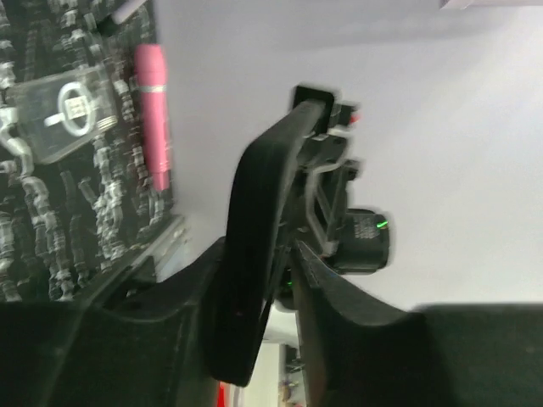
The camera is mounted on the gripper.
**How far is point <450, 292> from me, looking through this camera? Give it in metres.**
0.769 metres

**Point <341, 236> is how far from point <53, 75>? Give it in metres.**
0.337 metres

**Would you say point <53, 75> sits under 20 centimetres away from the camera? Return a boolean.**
false

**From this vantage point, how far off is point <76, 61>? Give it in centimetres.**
38.1 centimetres

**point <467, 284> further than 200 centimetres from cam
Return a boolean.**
false

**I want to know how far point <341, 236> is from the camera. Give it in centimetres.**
31.5 centimetres

